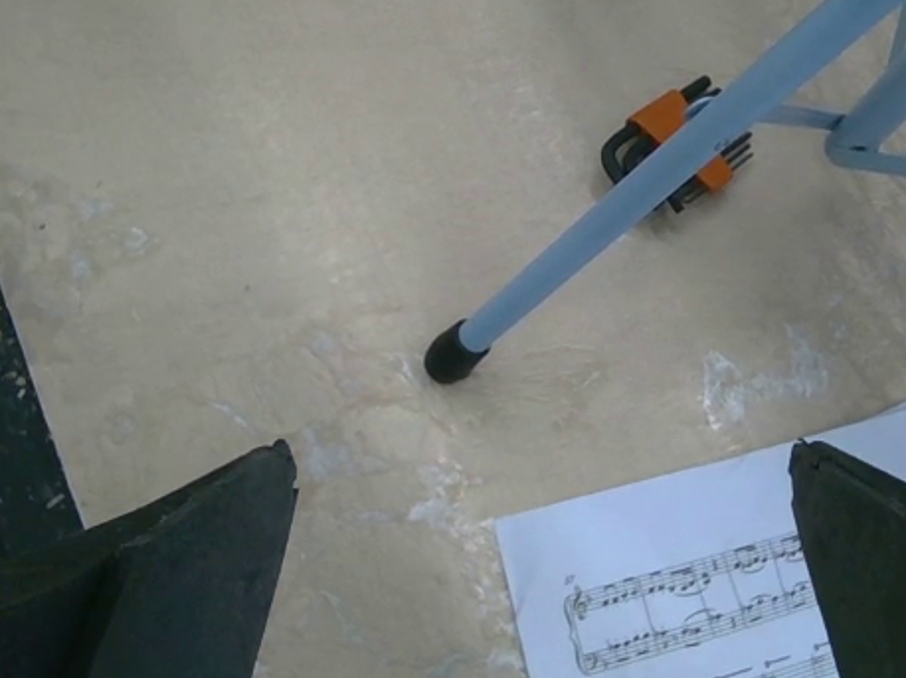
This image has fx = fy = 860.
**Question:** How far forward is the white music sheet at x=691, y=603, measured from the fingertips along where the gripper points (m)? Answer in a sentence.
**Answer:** The fingertips would draw even with the white music sheet at x=691, y=603 after a forward move of 0.070 meters.

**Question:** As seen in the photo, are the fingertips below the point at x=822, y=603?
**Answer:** No.

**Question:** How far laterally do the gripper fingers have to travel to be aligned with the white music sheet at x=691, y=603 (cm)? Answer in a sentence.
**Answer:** To line the gripper up with the white music sheet at x=691, y=603, it needs to move 5.5 centimeters to the right.

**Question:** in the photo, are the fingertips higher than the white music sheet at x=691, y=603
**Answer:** Yes.

